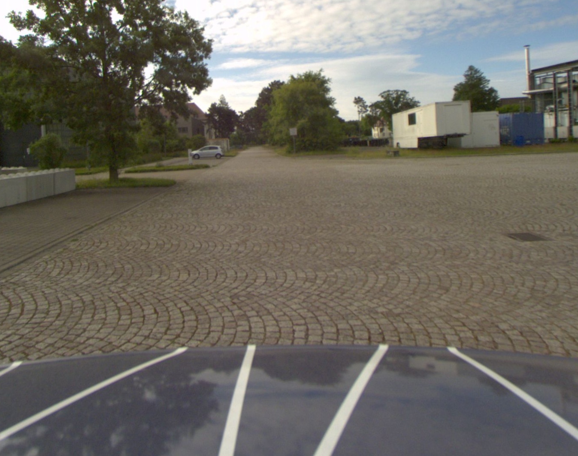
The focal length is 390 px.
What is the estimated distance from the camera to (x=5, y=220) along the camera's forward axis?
9216 millimetres

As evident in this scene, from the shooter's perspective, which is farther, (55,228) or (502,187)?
(502,187)

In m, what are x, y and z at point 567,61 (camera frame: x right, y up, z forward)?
(23.15, 14.05, 33.05)

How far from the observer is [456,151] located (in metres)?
28.5

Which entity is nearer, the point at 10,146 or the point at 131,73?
the point at 131,73

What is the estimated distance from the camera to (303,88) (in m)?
41.2

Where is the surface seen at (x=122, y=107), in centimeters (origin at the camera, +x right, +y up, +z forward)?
(-647, 458, 1397)

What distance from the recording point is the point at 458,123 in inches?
1118

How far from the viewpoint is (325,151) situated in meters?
40.9

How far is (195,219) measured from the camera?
358 inches

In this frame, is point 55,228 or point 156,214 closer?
point 55,228

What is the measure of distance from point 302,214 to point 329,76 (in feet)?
153

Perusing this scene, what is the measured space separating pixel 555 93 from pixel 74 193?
136 feet

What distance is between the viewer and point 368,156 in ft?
101

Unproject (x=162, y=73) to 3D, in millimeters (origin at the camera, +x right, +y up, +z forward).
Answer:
(-4998, 5997, 14097)

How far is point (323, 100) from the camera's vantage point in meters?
48.7

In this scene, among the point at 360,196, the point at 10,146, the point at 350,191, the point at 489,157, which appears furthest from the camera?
the point at 10,146

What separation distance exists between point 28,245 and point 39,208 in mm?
5023

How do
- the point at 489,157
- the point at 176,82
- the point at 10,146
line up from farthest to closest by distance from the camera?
the point at 10,146, the point at 489,157, the point at 176,82

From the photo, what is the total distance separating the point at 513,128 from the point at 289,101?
69.4 ft

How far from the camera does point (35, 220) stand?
30.3ft

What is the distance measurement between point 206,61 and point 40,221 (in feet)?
32.2

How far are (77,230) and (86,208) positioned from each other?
3.15 m
